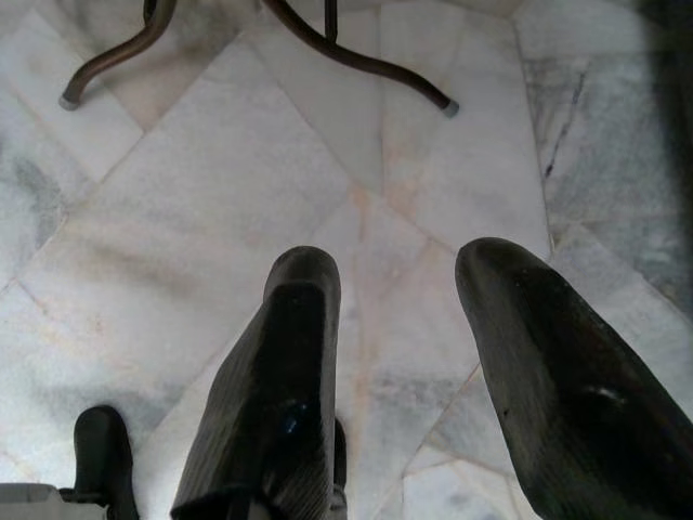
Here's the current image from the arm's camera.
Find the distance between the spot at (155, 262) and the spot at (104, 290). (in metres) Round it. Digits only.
0.09
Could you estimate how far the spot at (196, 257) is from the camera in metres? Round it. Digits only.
0.67
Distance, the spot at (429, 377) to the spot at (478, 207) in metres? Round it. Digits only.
0.27
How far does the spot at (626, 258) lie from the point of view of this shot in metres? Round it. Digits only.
0.69
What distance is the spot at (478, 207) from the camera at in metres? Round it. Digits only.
0.69
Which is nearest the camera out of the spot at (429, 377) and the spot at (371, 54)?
spot at (429, 377)
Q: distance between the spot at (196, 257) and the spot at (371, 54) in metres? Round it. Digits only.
0.44
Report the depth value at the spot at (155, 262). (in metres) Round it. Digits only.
0.66
